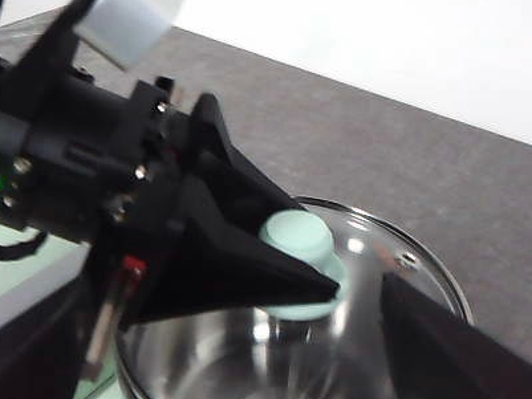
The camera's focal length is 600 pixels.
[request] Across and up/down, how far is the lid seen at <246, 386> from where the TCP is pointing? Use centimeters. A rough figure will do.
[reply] 0 cm to the right, 14 cm down
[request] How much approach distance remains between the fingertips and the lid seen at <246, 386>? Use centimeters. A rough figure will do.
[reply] about 13 cm
